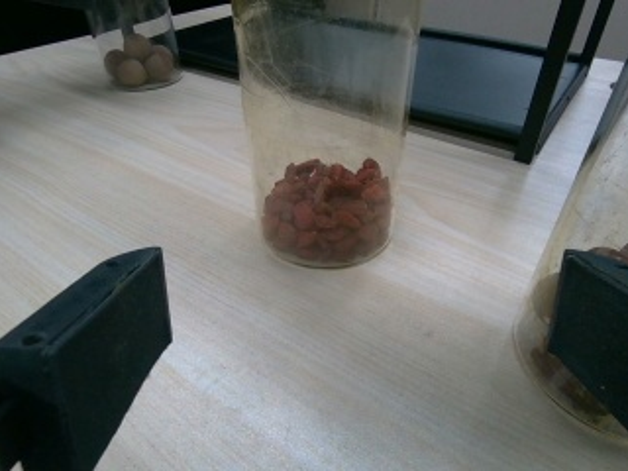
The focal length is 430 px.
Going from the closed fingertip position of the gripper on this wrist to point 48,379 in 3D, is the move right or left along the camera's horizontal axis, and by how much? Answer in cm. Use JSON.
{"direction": "left", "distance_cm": 4.5}

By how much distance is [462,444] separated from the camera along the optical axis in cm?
12.7

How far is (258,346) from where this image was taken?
155 millimetres

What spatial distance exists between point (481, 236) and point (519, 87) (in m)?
0.19

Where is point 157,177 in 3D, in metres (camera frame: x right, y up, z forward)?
(-0.090, 0.033, 0.247)

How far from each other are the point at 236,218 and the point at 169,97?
184 mm

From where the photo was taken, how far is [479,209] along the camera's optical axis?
0.721ft

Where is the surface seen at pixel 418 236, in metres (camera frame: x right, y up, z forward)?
(0.050, 0.000, 0.203)

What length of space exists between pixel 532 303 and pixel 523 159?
0.15 metres

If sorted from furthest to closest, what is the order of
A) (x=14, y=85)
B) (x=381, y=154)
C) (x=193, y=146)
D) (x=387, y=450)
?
(x=14, y=85)
(x=193, y=146)
(x=381, y=154)
(x=387, y=450)

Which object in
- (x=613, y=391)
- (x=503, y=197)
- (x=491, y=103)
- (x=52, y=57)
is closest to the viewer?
(x=613, y=391)

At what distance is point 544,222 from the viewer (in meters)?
0.21

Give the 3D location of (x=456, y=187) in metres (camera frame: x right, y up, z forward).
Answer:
(0.079, 0.027, 0.236)

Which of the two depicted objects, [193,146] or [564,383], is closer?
[564,383]

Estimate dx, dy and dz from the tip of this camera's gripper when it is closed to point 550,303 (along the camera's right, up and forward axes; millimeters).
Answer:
(55, -12, 4)

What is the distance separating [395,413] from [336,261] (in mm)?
68

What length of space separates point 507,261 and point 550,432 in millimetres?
78

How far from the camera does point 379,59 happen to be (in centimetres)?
13.9

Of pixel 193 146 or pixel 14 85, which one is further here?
pixel 14 85

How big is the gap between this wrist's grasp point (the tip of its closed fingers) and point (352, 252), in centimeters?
7.0

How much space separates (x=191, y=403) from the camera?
0.14m

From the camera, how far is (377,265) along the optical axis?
0.19 meters

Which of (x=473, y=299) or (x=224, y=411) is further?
(x=473, y=299)

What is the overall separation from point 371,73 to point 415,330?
9.3cm

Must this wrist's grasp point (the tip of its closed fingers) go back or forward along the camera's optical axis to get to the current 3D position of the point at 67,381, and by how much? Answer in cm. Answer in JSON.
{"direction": "back", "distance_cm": 5.5}

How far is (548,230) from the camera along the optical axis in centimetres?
20.6

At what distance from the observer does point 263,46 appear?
138mm
